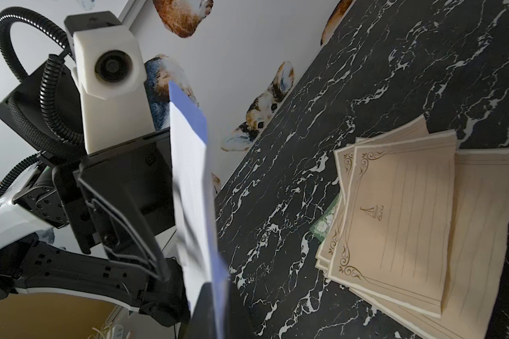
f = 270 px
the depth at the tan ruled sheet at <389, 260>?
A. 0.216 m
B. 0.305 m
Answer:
B
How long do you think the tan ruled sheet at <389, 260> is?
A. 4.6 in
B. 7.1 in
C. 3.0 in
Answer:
B
